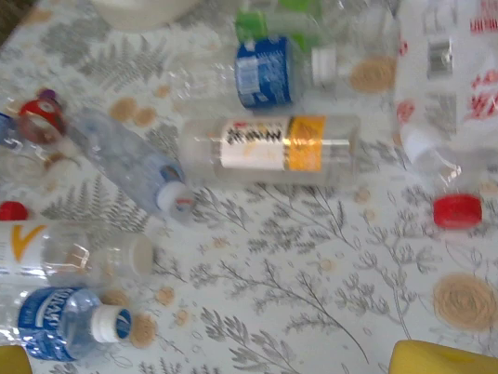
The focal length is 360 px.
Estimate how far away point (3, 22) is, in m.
0.691
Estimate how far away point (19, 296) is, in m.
0.328
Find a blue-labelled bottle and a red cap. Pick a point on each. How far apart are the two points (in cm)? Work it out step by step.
Blue-labelled bottle: at (59, 323), depth: about 29.3 cm
Red cap: at (458, 211), depth: about 25.0 cm
Offset in the image plane: about 30.8 cm
Depth offset = 29.3 - 25.0 = 4.3 cm
Total distance = sqrt(offset in the image plane^2 + depth offset^2) = sqrt(30.8^2 + 4.3^2) = 31.1 cm
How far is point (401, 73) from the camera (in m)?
0.308
